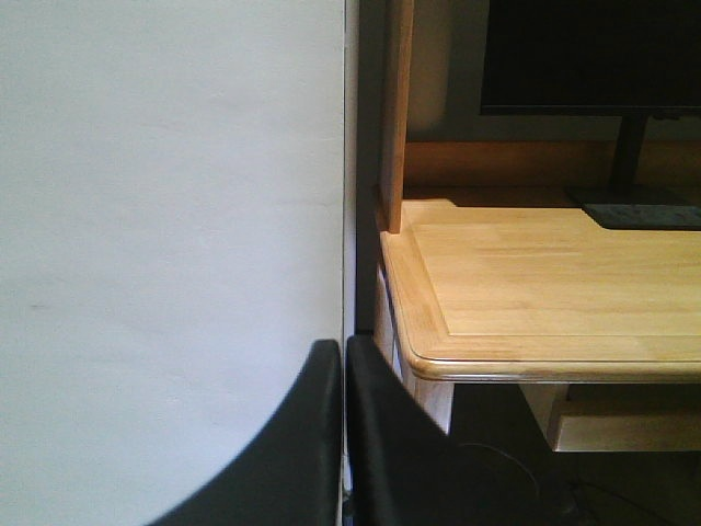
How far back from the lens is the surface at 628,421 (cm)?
~51.4 centimetres
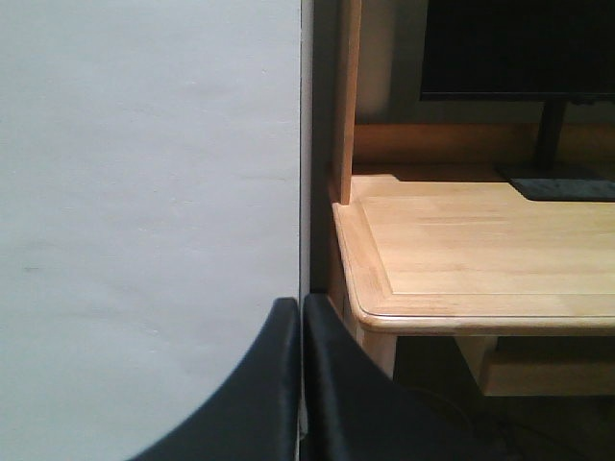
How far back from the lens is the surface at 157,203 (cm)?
~79.0 centimetres
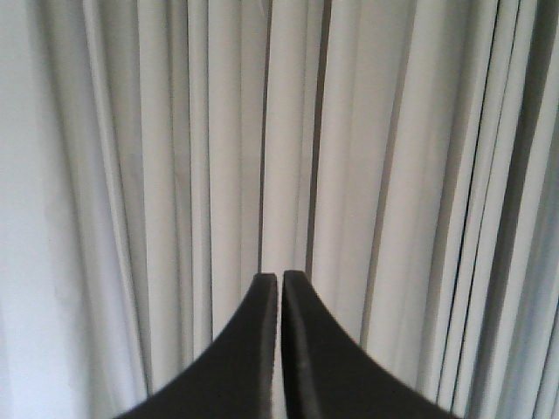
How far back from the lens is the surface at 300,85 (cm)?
~84.0 centimetres
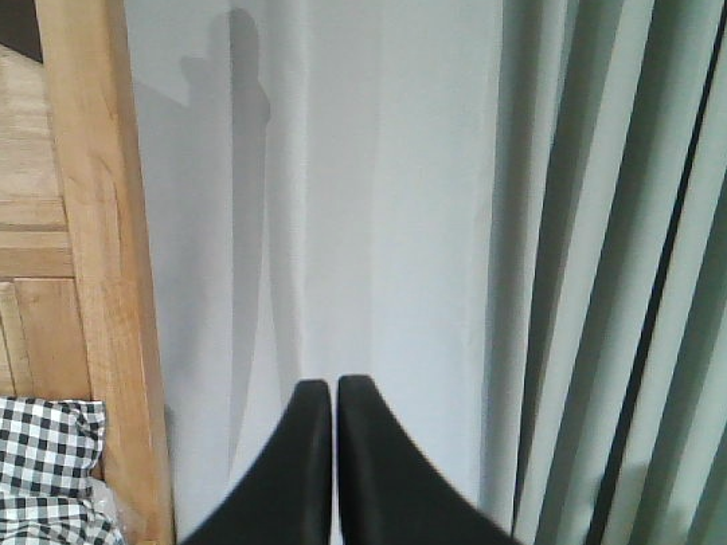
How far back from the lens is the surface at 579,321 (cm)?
~95.6 centimetres
